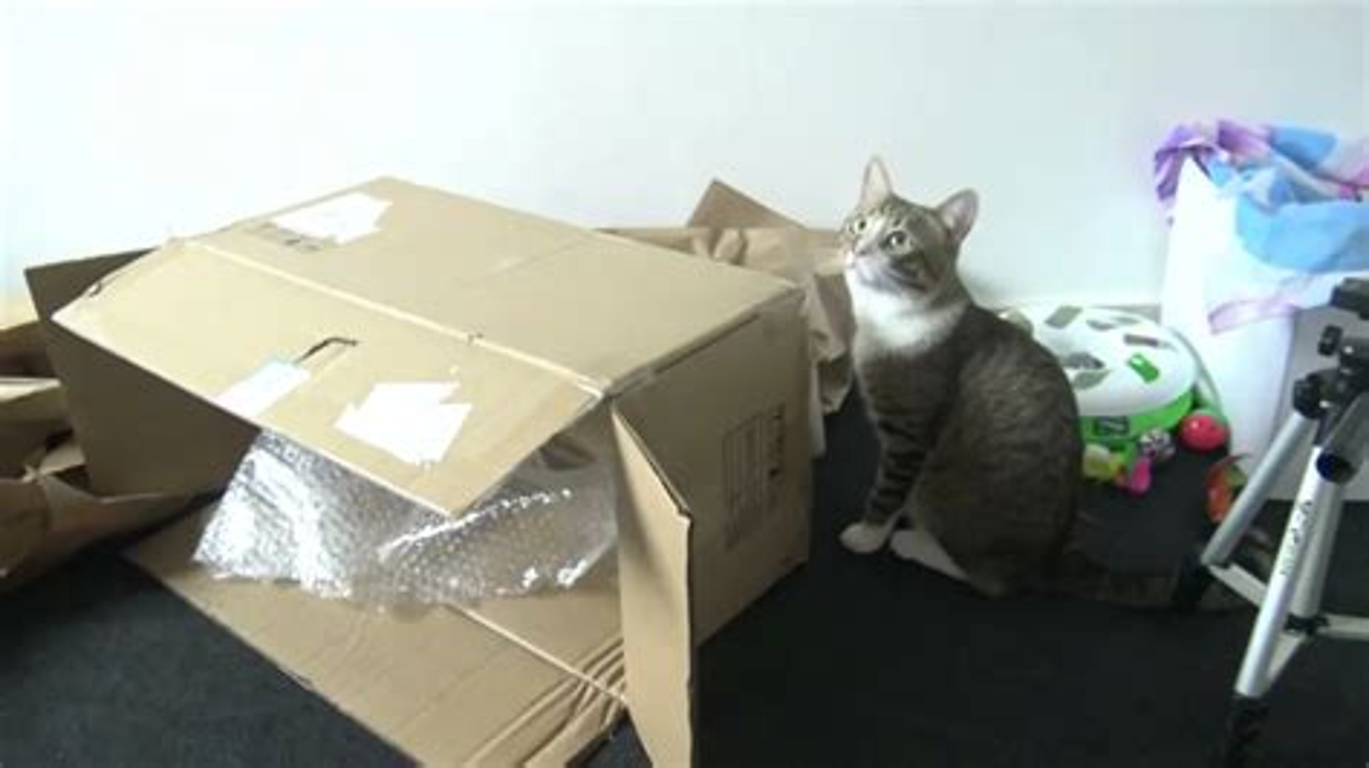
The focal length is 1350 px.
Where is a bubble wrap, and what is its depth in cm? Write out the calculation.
Position in the image: (402, 532)
Endpoints: (209, 526), (613, 538)
Span in pixels = √((613 - 209)² + (538 - 526)²) = 404 px
Physical span ≈ 41.2 cm
Distance from the camera = focal length · physical span / span in pixels = 1350 · 41.2 / 404 = 137.7 cm
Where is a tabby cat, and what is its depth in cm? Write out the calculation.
Position in the image: (963, 414)
Endpoints: (865, 177), (1038, 587)
Span in pixels = √((1038 - 865)² + (587 - 177)²) = 445 px
Physical span ≈ 42.9 cm
Distance from the camera = focal length · physical span / span in pixels = 1350 · 42.9 / 445 = 130.1 cm
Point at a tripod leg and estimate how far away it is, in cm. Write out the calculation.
Position in the image: (1257, 489)
Endpoints: (1208, 564), (1304, 417)
Span in pixels = √((1304 - 1208)² + (564 - 417)²) = 176 px
Physical span ≈ 15.3 cm
Distance from the camera = focal length · physical span / span in pixels = 1350 · 15.3 / 176 = 117.4 cm
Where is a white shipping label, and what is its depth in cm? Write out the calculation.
Position in the image: (408, 420)
Endpoints: (336, 422), (469, 414)
Span in pixels = √((469 - 336)² + (422 - 414)²) = 133 px
Physical span ≈ 10.1 cm
Distance from the camera = focal length · physical span / span in pixels = 1350 · 10.1 / 133 = 102.5 cm
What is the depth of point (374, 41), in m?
1.571
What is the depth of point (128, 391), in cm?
136.4
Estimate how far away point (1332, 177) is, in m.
1.522
